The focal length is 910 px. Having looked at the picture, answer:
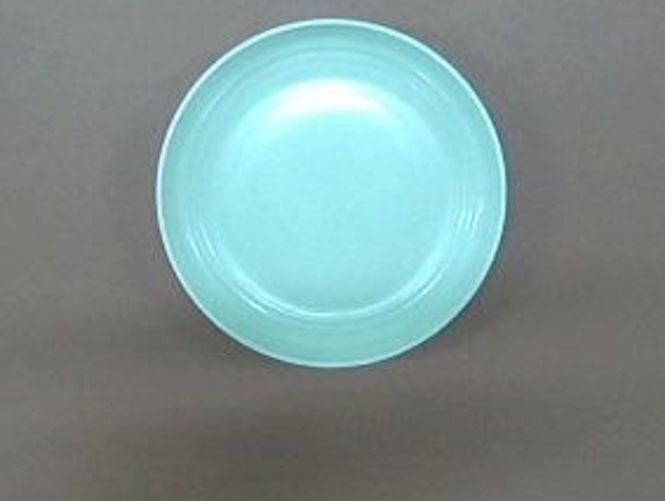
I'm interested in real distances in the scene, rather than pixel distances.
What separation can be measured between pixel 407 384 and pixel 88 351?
0.644 ft

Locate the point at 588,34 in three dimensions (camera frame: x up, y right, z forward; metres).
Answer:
(0.125, 0.148, 0.530)

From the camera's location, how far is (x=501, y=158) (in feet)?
1.679

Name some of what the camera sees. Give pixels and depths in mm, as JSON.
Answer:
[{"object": "green plate", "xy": [334, 196], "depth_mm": 536}]

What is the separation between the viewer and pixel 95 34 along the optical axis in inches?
20.62

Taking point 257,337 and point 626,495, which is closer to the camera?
point 257,337

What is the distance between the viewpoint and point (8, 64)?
52.5 centimetres

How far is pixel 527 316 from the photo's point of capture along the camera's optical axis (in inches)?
21.82

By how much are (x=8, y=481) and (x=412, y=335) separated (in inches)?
10.59

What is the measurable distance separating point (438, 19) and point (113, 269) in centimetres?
24.1

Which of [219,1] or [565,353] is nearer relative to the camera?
[219,1]

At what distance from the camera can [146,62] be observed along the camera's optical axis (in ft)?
1.729

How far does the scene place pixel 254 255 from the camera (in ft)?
1.766

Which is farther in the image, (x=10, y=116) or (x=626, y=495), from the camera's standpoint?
(x=626, y=495)

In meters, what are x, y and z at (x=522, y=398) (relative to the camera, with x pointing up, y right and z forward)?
(-0.091, 0.116, 0.562)

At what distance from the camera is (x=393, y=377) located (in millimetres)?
558

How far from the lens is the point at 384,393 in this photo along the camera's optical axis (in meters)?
0.559

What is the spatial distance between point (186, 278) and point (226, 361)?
64 millimetres
